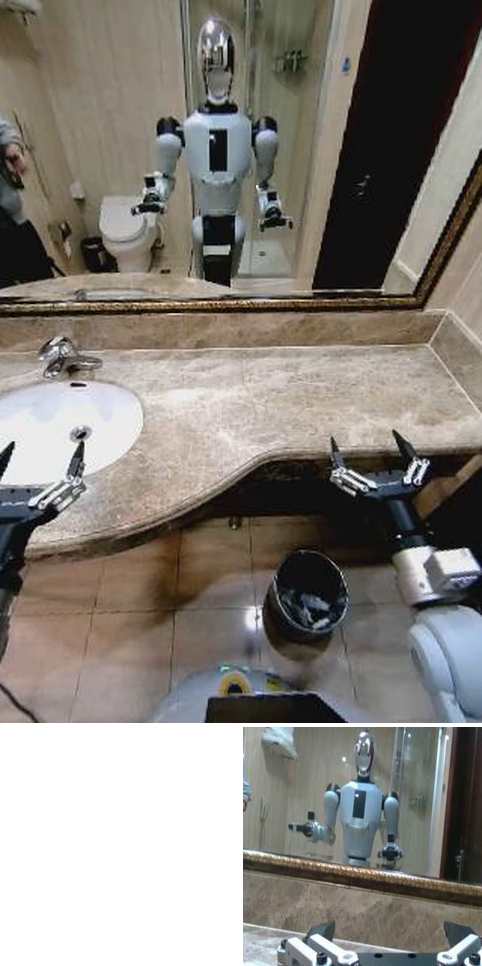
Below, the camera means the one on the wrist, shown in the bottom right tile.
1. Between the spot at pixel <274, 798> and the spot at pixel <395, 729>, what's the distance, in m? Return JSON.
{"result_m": 1.34}
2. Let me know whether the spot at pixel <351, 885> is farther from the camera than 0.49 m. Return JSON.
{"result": true}
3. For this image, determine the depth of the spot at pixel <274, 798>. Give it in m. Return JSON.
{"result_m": 2.44}
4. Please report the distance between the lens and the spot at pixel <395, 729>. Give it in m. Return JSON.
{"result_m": 2.21}
